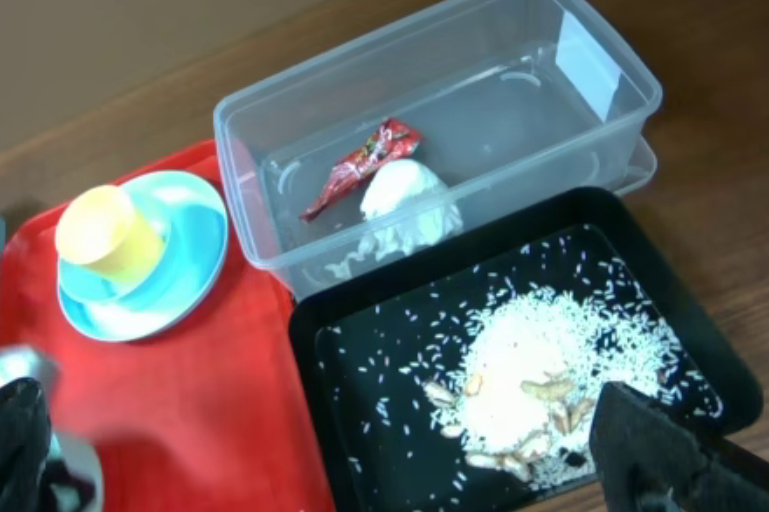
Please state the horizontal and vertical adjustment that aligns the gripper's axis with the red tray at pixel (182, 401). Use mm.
Left: 116 mm, down: 278 mm.
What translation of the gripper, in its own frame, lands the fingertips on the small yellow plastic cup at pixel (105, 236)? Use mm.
Left: 181 mm, down: 153 mm, forward: 343 mm.
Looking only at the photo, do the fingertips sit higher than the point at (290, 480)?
Yes.
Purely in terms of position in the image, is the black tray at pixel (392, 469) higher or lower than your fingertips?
Lower.
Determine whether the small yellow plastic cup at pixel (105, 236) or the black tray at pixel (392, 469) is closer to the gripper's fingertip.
The black tray.
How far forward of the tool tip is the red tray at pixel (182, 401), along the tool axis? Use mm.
287 mm.
